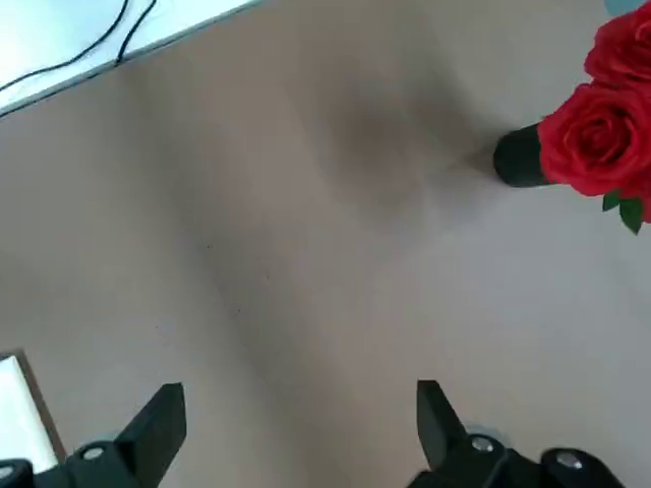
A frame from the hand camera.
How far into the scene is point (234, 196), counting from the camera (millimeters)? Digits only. 617
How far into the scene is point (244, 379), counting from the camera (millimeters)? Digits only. 642
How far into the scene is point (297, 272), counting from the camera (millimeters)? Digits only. 635
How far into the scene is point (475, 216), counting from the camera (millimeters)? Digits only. 650
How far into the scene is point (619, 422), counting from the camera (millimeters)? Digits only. 703
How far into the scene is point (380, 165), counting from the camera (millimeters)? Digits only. 631
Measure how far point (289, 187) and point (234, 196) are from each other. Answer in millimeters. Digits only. 87
